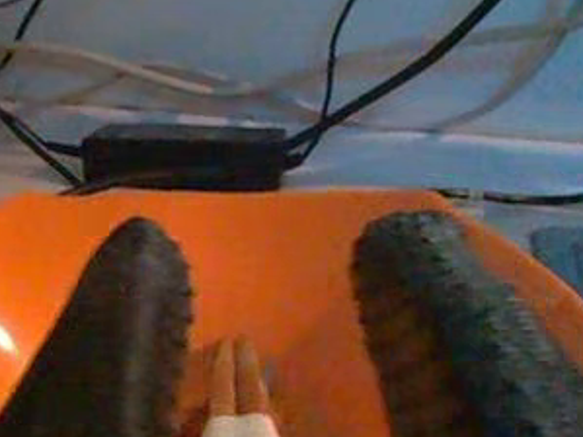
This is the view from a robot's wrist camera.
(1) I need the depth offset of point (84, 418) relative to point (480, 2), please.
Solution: Depth difference is -397 mm.
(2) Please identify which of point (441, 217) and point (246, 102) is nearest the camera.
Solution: Point (441, 217) is closest.
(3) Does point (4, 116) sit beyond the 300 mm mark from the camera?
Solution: yes
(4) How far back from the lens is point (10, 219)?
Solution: The camera is 288 mm from point (10, 219).
